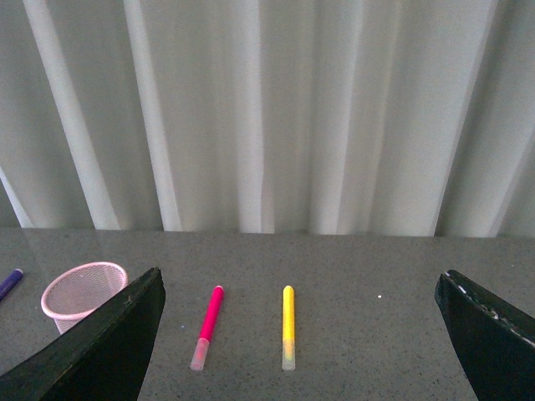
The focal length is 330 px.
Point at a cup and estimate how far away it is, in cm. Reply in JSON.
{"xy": [82, 292], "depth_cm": 39.8}
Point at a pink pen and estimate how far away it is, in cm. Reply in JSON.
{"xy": [207, 324], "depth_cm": 44.1}
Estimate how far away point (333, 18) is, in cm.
48.9
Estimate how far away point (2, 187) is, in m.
0.659
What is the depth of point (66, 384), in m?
0.060
